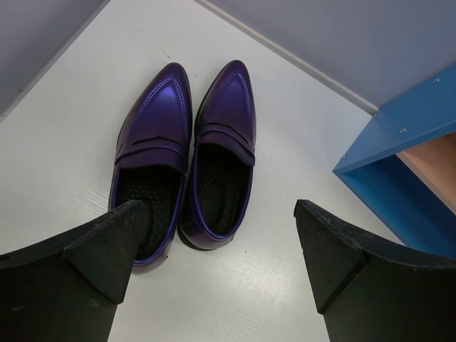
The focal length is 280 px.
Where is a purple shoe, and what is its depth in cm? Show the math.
Position in the image: (151, 165)
Opposite edges: (115, 158), (187, 168)
Size in pixels = √((187 - 115)² + (168 - 158)²) = 73 px
Real size ≈ 8.8 cm
Depth = focal length · real size / size in pixels = 280 · 8.8 / 73 = 33.8 cm
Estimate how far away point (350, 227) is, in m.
0.101
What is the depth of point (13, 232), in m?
0.343
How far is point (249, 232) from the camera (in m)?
0.429
